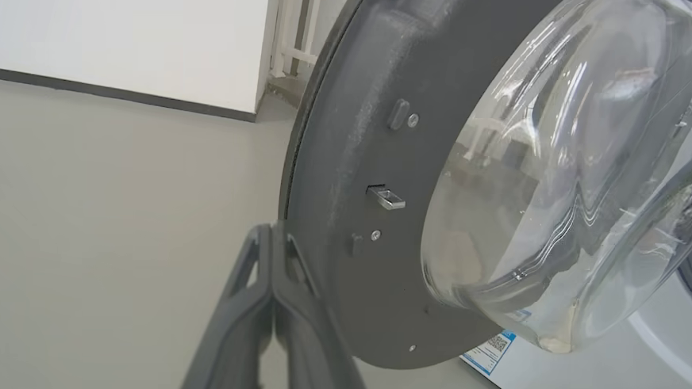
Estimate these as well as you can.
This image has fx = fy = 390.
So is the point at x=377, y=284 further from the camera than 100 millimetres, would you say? Yes.
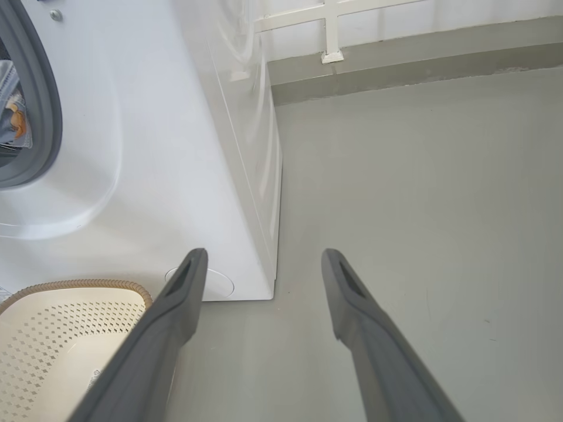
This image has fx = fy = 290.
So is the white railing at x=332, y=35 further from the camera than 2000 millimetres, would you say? No.
